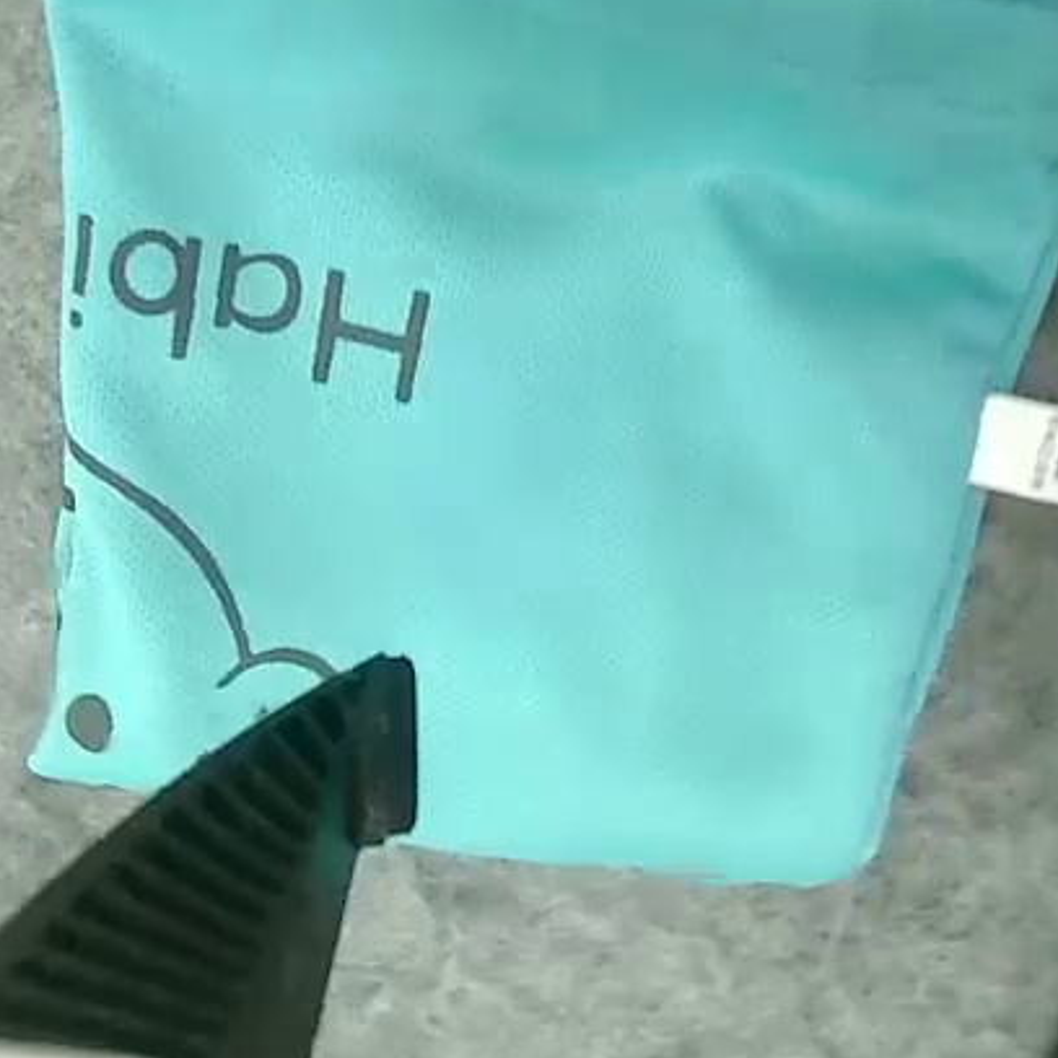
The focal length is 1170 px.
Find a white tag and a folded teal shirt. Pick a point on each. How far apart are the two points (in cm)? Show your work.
White tag: at (1030, 447), depth ≈ 19.5 cm
Folded teal shirt: at (605, 379), depth ≈ 20.0 cm
Offset in the image plane ≈ 7.1 cm
Depth offset = 20.0 − 19.5 = 0.5 cm
Total distance = √(offset in the image plane² + depth offset²) = √(7.1² + 0.5²) = 7.1 cm
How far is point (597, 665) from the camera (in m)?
0.216
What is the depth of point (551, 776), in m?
0.225
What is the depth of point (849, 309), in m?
0.191
